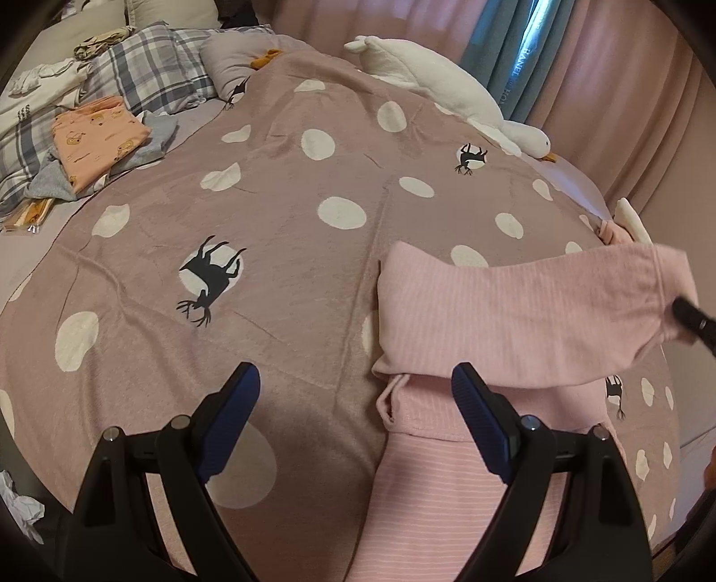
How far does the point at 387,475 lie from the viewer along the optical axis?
6.72 inches

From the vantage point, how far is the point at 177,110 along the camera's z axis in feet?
1.616

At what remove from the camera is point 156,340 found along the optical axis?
187mm

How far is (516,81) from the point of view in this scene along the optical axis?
0.816 m

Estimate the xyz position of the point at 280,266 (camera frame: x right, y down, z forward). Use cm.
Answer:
(-8.2, -2.7, 27.8)

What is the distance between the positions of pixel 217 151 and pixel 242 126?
11.7 centimetres

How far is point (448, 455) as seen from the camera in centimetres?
19.0

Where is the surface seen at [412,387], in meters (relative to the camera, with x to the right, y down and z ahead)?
(0.044, 0.080, 0.217)

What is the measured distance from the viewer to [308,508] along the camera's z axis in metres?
0.143

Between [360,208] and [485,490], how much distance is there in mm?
373

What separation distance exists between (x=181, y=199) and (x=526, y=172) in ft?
2.339

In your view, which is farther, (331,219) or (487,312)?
(331,219)

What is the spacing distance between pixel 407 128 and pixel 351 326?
1.508 ft

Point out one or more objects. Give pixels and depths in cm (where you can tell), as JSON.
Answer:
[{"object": "spotted mauve blanket", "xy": [278, 215], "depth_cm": 32.9}, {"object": "raised sleeve", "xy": [514, 313]}, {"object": "folded orange garment", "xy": [96, 139]}]

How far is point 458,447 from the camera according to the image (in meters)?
0.195

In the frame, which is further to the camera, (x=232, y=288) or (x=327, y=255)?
(x=327, y=255)

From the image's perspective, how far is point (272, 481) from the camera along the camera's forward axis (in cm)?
14.9
